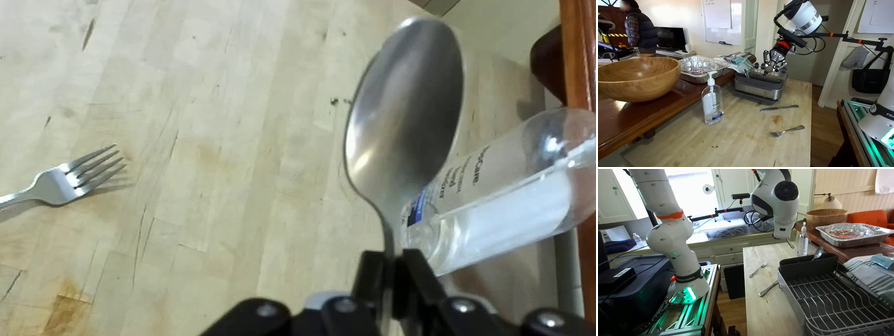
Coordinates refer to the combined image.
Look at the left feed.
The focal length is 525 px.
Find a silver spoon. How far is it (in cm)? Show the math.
Location: (408, 106)
Opposite edges: (371, 205), (440, 20)
Size in pixels = √((440 - 371)² + (205 - 20)²) = 197 px
Actual size ≈ 5.7 cm
Distance from the camera = focal length × actual size / size in pixels = 525 × 5.7 / 197 = 15.2 cm
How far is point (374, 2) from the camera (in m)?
0.593
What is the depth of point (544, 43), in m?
0.559
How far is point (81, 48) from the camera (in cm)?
41.5
